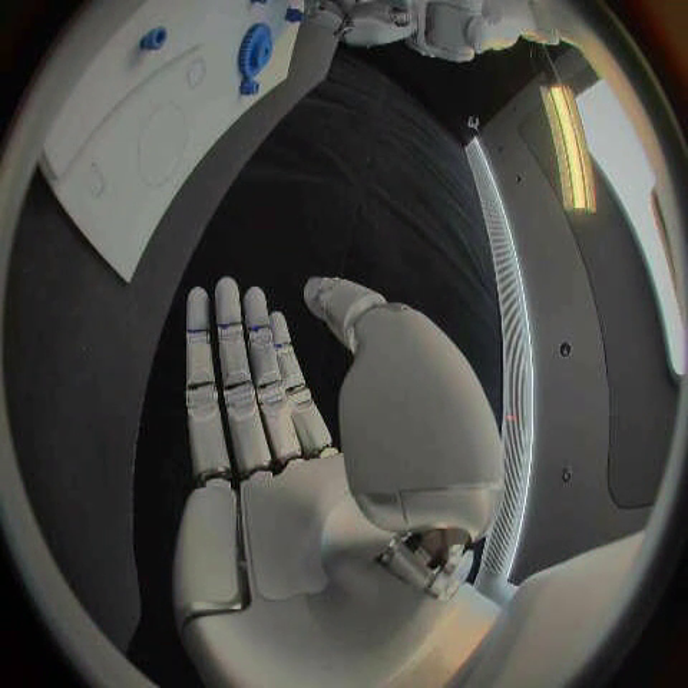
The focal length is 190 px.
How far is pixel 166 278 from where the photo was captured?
18.4 centimetres
